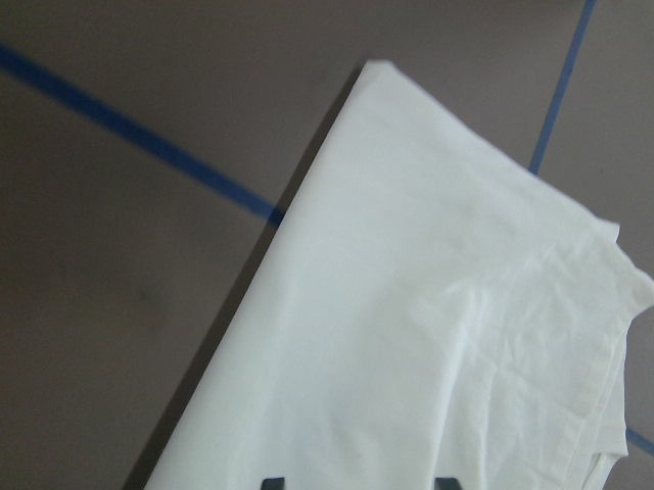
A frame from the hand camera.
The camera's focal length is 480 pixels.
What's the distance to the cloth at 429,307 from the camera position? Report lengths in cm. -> Roughly 26.9 centimeters.
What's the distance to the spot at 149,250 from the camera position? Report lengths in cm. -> Roughly 20.4 centimeters.
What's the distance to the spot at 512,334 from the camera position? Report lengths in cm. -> Roughly 30.3 centimeters.
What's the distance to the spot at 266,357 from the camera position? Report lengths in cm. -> Roughly 22.4 centimeters.
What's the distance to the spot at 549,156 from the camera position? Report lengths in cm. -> Roughly 33.0 centimeters.
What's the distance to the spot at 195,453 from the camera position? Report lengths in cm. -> Roughly 20.7 centimeters.
